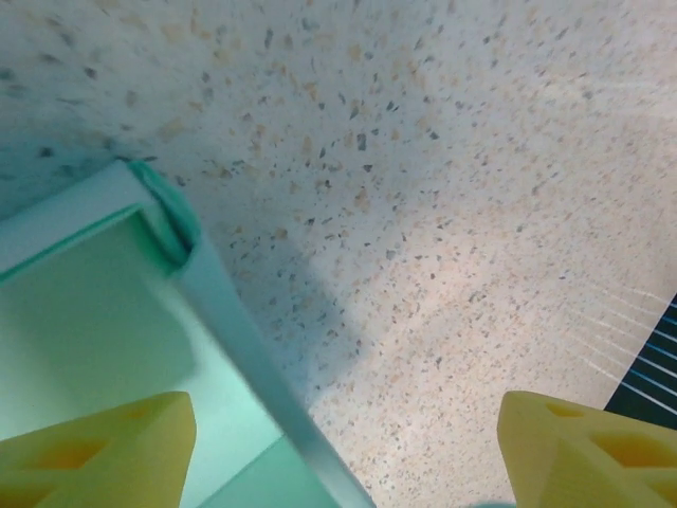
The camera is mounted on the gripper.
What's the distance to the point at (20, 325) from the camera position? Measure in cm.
7.8 cm
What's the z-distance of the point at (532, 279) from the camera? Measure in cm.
20.9 cm
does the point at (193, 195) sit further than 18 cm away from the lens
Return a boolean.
False
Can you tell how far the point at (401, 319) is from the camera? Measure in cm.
15.3 cm
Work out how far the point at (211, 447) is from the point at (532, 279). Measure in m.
0.168 m
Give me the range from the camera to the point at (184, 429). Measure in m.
0.089 m
